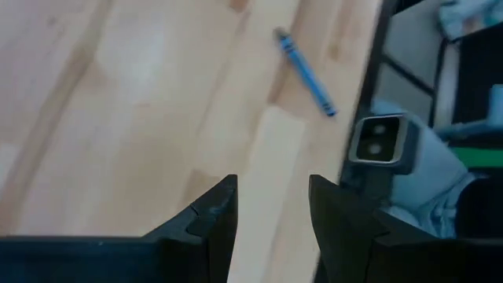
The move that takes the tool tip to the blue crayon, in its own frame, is 4.3 centimetres to the right, 2.8 centimetres up and 13.7 centimetres forward.
